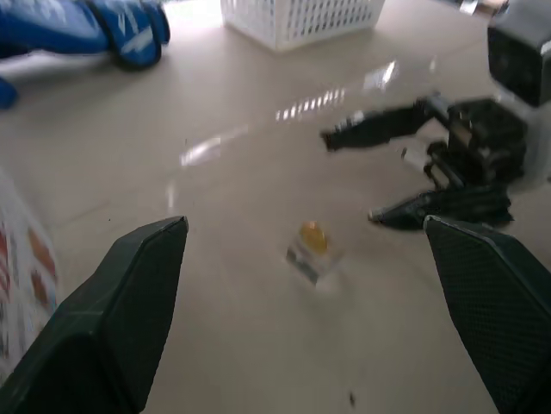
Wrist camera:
The camera sees the coin near (312, 235) at a depth of 24.2 cm.
The estimated depth of the spot at pixel (454, 132) from the camera is 22.3 cm.
The camera sees the spot at pixel (492, 201) at a depth of 20.8 cm.
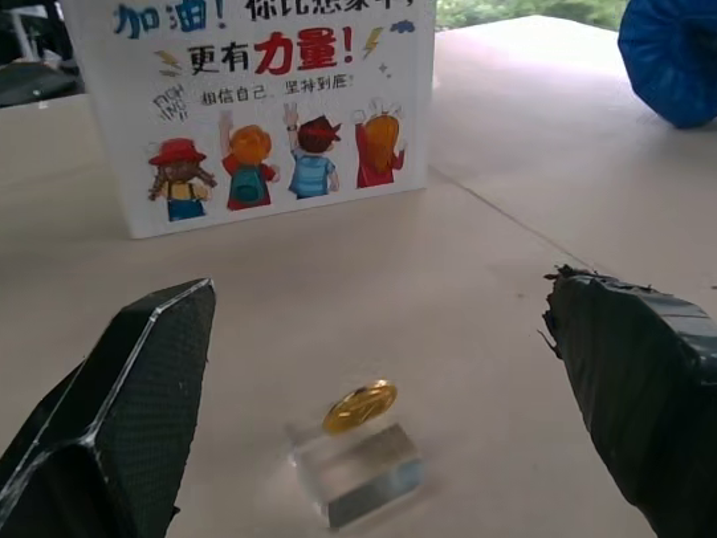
The camera sees the spot at pixel (159, 199) at a depth of 25.4 cm.
The estimated depth of the spot at pixel (300, 23) from the camera is 23.9 cm.
The camera sees the spot at pixel (328, 484) at a depth of 15.5 cm.
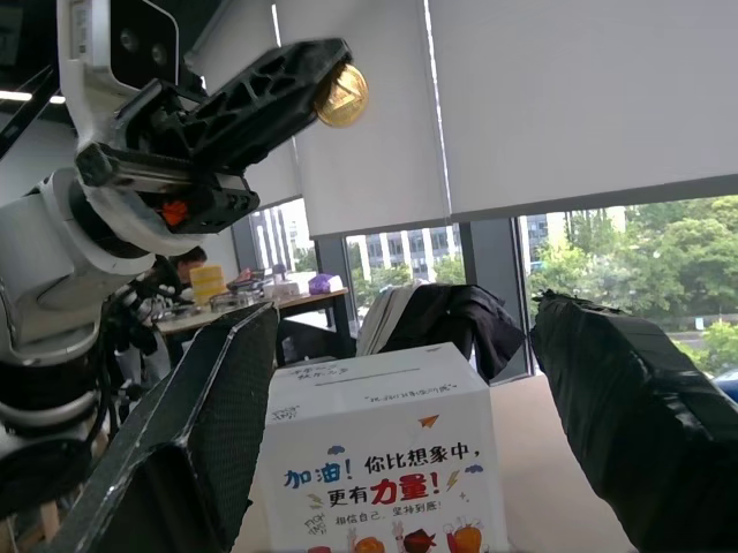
The camera sees the spot at pixel (239, 168) at a depth of 18.9 cm.
The estimated depth of the gold coin near (343, 95) from the camera is 15.6 cm.
The camera sees the spot at pixel (471, 296) at a depth of 90.7 cm.
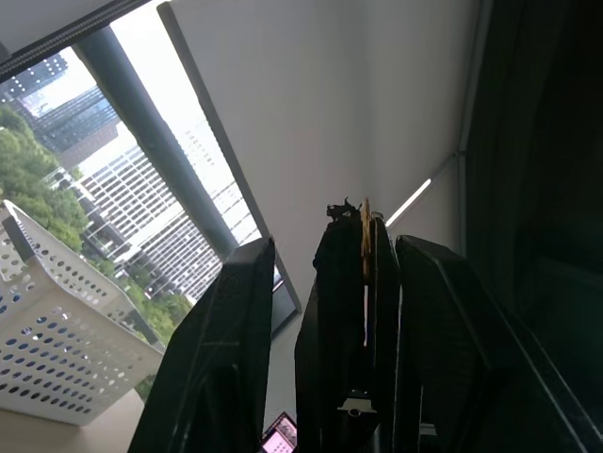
The camera sees the coin near (366, 222) at a depth of 10.8 cm.
The estimated depth of the spot at pixel (391, 387) from the camera is 9.4 cm.
The camera sees the spot at pixel (115, 193) at a depth of 110.0 cm.
